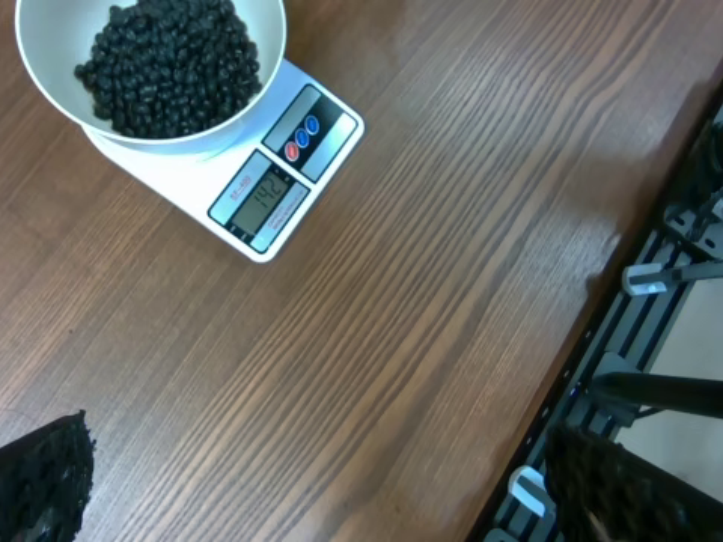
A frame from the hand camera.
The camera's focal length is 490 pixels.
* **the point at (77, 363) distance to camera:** 0.358 m
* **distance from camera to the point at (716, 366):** 0.475 m
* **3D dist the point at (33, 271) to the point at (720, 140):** 0.592 m
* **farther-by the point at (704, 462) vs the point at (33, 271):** 0.099 m
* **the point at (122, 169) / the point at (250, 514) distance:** 0.292 m
